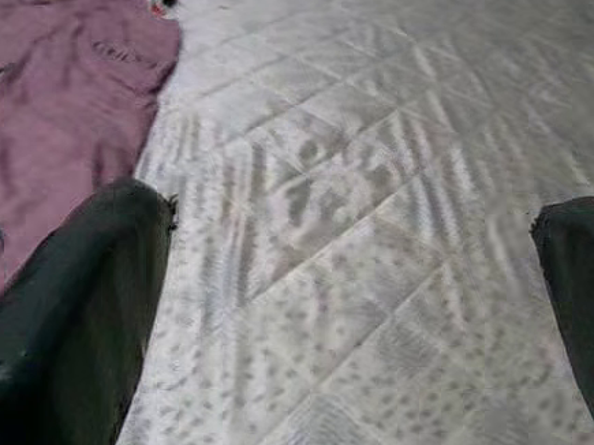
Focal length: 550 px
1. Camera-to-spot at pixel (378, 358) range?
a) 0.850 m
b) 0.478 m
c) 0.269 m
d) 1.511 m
b) 0.478 m
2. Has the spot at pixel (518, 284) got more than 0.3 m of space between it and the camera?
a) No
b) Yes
b) Yes
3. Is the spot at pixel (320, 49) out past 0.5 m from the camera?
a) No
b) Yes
b) Yes
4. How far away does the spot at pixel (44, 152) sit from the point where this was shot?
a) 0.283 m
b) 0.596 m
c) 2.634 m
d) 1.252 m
b) 0.596 m
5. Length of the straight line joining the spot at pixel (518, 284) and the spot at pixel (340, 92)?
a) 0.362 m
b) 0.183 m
a) 0.362 m
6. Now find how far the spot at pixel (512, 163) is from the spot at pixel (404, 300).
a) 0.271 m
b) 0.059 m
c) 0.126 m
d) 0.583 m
a) 0.271 m
